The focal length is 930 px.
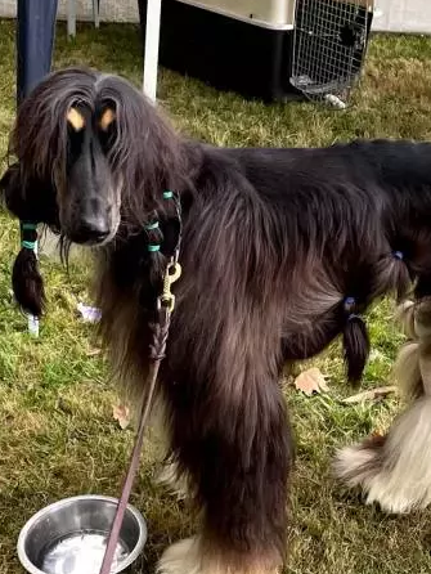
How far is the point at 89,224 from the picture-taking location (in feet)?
5.54

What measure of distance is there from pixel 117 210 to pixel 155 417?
2.03 feet

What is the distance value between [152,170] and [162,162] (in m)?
0.03

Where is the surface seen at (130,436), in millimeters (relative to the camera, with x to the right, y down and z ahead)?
(-256, 455, 2838)

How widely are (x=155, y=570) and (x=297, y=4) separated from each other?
382 centimetres

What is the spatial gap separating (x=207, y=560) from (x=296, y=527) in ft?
1.50

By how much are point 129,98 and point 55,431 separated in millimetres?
1409

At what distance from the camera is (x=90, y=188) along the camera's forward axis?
1.71 meters

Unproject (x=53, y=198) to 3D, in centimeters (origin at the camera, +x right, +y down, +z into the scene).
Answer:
(-32, -17, 184)

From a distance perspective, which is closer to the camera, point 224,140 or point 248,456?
point 248,456

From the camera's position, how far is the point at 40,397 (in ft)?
9.92

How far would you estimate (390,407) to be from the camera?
10.2 ft

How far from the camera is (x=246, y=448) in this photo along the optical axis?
2.05 metres

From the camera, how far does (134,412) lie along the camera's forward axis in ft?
7.68

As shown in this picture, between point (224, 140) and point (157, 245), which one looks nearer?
point (157, 245)

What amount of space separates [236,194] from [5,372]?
143cm

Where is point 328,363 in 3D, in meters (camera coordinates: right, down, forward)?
(0.40, 0.27, 3.29)

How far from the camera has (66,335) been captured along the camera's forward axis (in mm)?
3338

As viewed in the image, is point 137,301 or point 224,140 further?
point 224,140

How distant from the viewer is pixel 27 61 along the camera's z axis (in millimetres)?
3371

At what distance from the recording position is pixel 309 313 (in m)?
2.14
